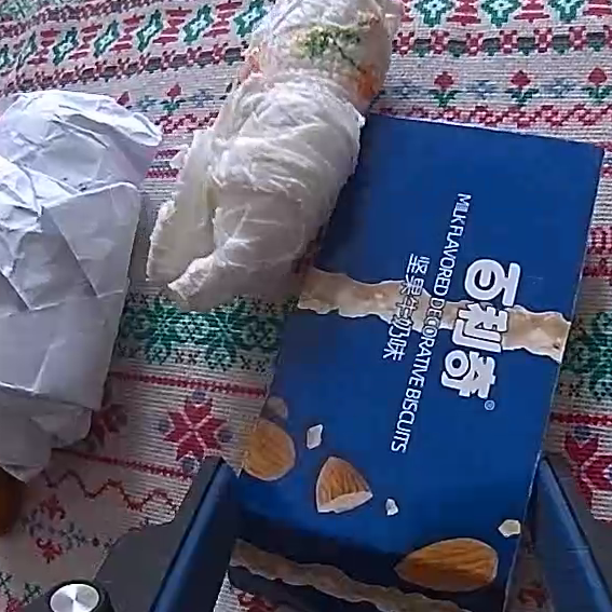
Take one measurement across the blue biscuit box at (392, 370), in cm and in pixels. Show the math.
Actual size ~ 5.1 cm
Edges: (282, 344), (549, 407)
Apparent size = sqrt((549 - 282)**2 + (407 - 344)**2) = 274 px
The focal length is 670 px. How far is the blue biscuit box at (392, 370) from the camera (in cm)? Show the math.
Depth = focal length * actual size / apparent size = 670 * 5.1 / 274 = 12.5 cm
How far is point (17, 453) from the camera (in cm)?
13.0
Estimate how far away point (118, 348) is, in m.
0.158
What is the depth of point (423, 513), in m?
0.110
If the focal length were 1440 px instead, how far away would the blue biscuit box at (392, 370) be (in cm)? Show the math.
Depth = focal length * actual size / apparent size = 1440 * 5.1 / 274 = 26.8 cm
